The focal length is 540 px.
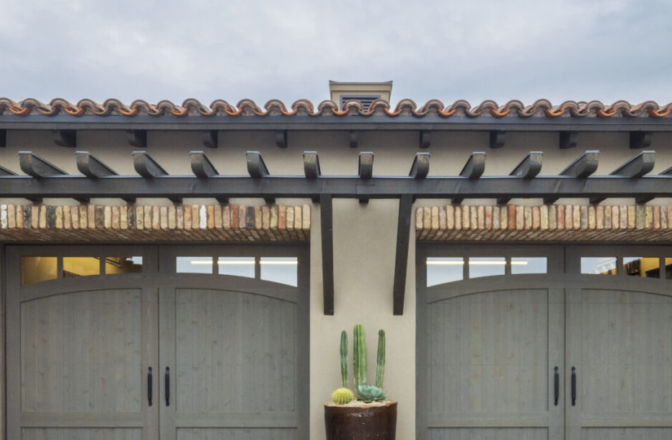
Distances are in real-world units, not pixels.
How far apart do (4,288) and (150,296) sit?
1419mm

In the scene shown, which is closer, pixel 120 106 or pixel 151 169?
pixel 151 169

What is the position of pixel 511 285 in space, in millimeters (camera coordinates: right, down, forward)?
(1709, 641, 5152)

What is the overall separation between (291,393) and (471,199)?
2.48 metres

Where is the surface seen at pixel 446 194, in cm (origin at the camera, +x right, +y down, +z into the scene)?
(83, -18, 402)

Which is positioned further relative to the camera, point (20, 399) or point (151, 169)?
point (20, 399)

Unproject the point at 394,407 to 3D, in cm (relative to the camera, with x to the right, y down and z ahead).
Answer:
(47, 152, 427)

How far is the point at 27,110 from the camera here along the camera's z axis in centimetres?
459

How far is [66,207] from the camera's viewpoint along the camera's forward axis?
14.8 ft

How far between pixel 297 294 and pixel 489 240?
6.27 ft

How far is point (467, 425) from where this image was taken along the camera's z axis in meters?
5.00

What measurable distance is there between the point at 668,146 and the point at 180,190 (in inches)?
166

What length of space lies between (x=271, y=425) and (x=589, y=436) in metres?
3.06

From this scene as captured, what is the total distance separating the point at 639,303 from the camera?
5.11 metres

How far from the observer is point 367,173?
3.89m

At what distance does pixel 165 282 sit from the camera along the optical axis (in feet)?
17.2

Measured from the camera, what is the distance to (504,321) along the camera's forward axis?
5130mm

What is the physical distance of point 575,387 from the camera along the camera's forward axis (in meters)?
5.05

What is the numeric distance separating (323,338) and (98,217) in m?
2.12

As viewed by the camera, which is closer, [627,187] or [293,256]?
[627,187]

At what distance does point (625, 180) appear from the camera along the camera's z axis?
3.94m
